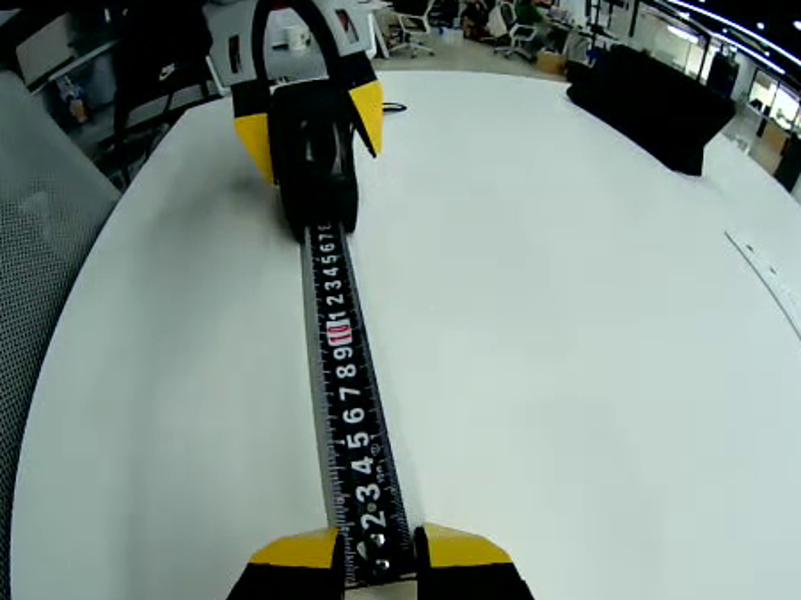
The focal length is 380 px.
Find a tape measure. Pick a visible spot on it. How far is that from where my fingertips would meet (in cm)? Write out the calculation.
Where the fingertips would meet: at (380, 524), depth ≈ 12.5 cm
Tape measure: at (368, 512), depth ≈ 12.2 cm
Ahead = object depth − fingertip depth = 12.2 − 12.5 = -0.3 cm
Right of the fingertips ≈ -0.4 cm
Down from the fingertips ≈ -0.7 cm
Total distance = √(ahead² + right² + down²) = √((-0.3)² + (-0.4)² + (-0.7)²) = 0.9 cm
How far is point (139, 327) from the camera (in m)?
0.19
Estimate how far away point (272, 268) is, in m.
0.20
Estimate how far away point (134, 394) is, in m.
0.16
